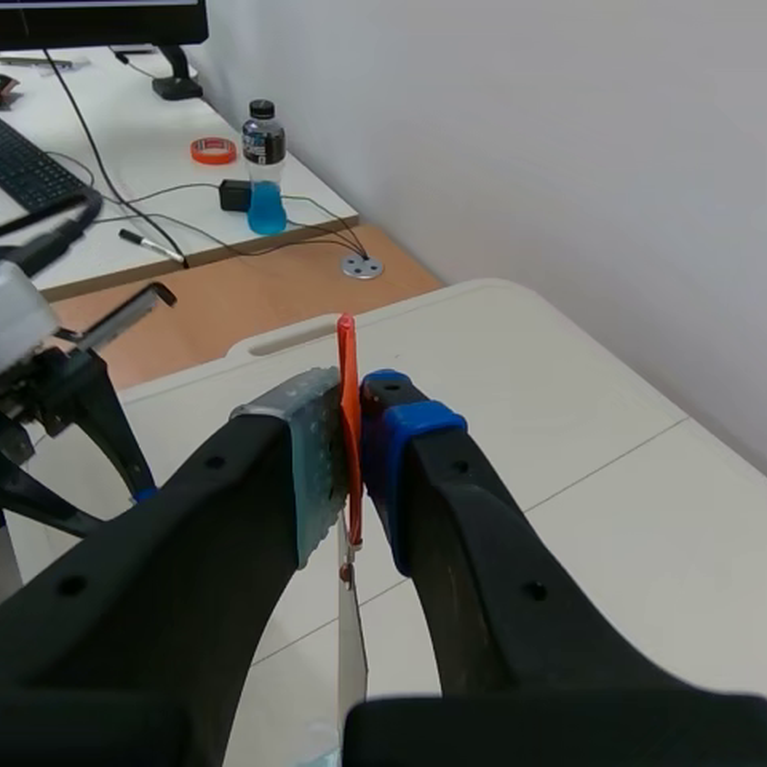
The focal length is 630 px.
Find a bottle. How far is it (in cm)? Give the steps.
Pixel: (264, 143)
Edge pixels: (263, 99), (266, 233)
Size in the image = sqrt((266 - 263)**2 + (233 - 99)**2) = 134 px
Real size ~ 22.5 cm
Distance = focal length * real size / size in the image = 630 * 22.5 / 134 = 105.8 cm
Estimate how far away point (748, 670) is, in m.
0.424
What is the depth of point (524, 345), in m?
0.643
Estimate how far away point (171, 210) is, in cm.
112.7
